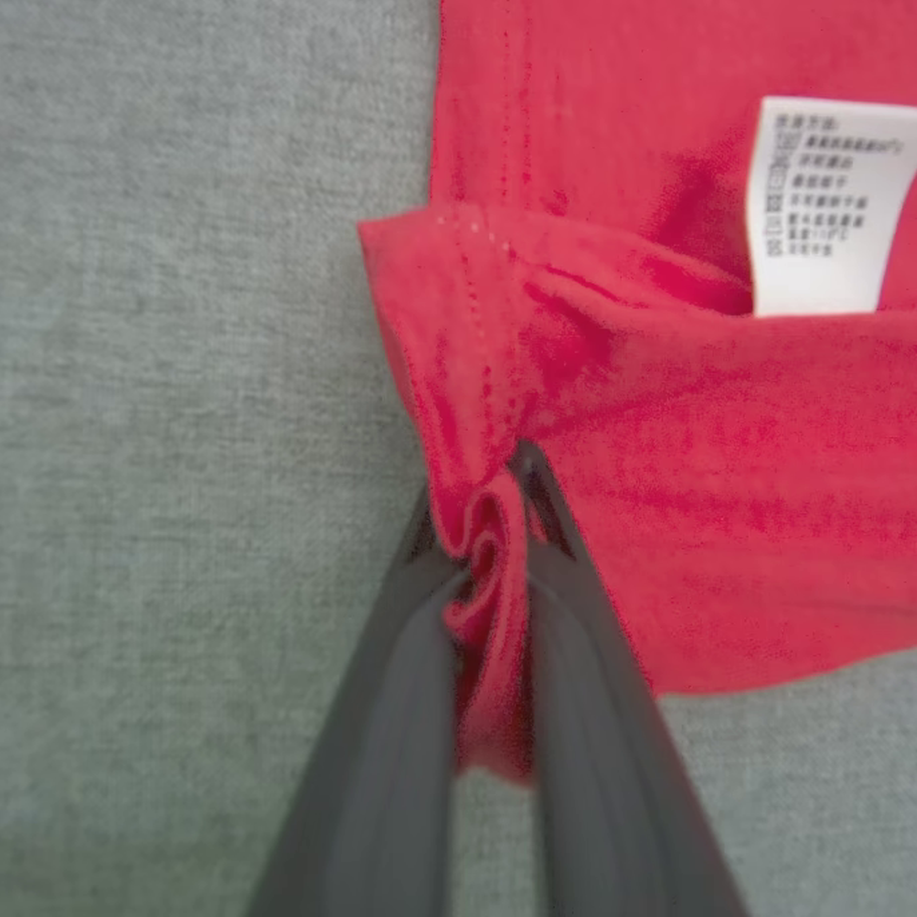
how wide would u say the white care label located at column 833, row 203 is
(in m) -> 0.025 m
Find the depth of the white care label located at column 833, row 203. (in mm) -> 103 mm
